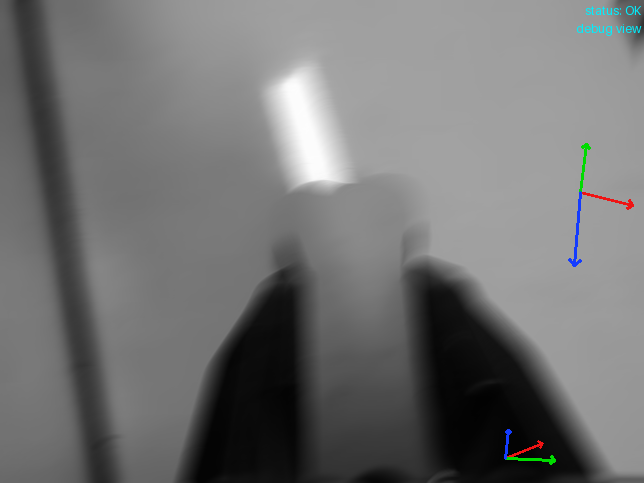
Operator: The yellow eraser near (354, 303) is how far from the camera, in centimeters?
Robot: 8.5 centimeters
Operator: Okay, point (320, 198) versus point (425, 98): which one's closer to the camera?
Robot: Point (320, 198)
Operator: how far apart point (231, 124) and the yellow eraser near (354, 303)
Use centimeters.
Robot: 7.2 centimeters
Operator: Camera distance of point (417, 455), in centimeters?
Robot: 7.4 centimeters
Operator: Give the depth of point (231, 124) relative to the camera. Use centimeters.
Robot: 12.3 centimeters
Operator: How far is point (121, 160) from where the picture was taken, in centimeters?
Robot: 11.7 centimeters
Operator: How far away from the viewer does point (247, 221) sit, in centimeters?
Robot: 11.8 centimeters
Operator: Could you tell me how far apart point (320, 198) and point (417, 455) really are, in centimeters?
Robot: 5.8 centimeters
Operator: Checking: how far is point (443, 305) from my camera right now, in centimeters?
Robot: 7.3 centimeters
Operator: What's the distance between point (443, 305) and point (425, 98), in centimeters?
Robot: 8.5 centimeters
